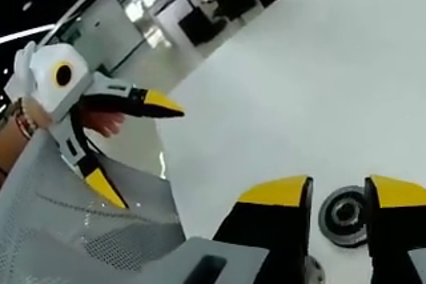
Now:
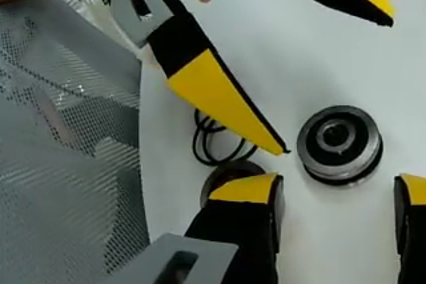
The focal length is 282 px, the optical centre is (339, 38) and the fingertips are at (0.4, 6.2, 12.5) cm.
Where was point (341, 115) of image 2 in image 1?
[348, 194]
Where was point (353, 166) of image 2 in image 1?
[361, 232]
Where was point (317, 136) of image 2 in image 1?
[332, 215]
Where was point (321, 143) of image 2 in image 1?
[336, 219]
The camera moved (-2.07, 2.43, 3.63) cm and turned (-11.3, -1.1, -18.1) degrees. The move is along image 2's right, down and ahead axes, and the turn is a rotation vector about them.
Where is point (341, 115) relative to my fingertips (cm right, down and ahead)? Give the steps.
Same point in image 1: (348, 194)
Lens distortion: too large to triangulate
Depth ~ 14.3 cm
Right of the camera = (x - centre x) * depth / focal length = (341 - 339) * 14.3 / 282 = 0.1 cm
Down from the camera = (y - centre y) * depth / focal length = (115 - 38) * 14.3 / 282 = 3.9 cm
Offset = (right, down, depth) - fingertips = (0.1, 3.9, 14.3) - (0.4, 6.2, 12.5) = (-0.3, -2.3, 1.8) cm
If I closed now, would that point be between the fingertips? no
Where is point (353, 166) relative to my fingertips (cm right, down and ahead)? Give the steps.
Same point in image 1: (361, 232)
Lens distortion: too large to triangulate
Depth ~ 12.1 cm
Right of the camera ~ 0.7 cm
Down from the camera ~ 5.9 cm
Offset = (right, down, depth) - fingertips = (0.7, 5.9, 12.1) - (0.4, 6.2, 12.5) = (0.3, -0.3, -0.4) cm
If I closed now, would that point be between the fingertips? yes
